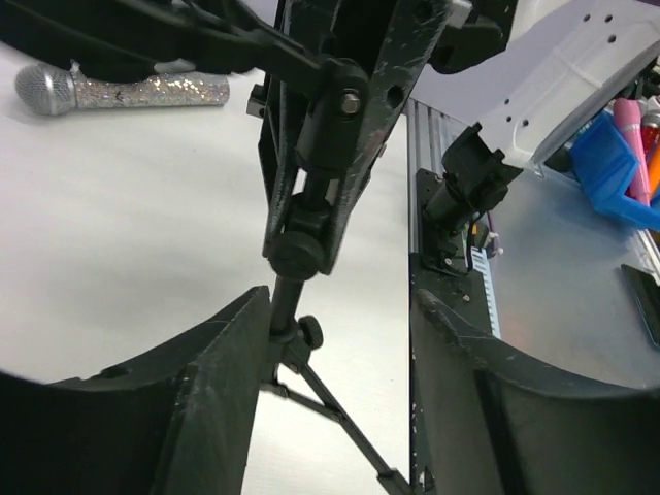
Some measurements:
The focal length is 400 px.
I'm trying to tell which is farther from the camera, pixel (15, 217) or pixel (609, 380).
pixel (609, 380)
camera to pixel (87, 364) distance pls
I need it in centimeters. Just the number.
32
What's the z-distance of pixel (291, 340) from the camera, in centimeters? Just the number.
22
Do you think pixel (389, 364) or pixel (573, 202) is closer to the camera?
pixel (389, 364)
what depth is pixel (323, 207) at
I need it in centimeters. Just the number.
17
